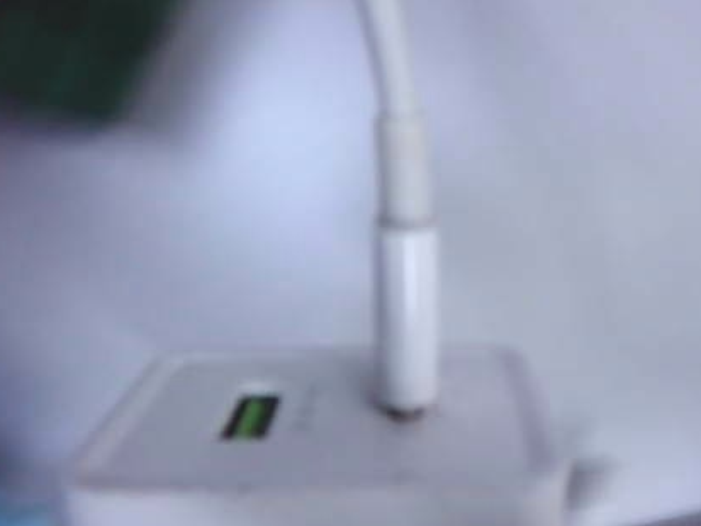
Which is further off, point (689, 65) or point (73, 314)?

Point (73, 314).

Say the depth of point (369, 138). (in centimeters) No need to be exact. Spell it out.

Sixteen centimetres.

From this vantage point, how far off is point (552, 284) in centimeters? No need to be exact. Spell it out.

Sixteen centimetres.

depth of point (482, 277)
(in centimeters) No need to be exact. Spell it out.

Sixteen centimetres.

Give me the range from the camera to point (472, 223). (in centimeters) No need to be exact. Spell it out.

Sixteen centimetres.

Estimate depth: point (213, 335). (in centimeters) No need to be exact. Spell it out.

Seventeen centimetres.

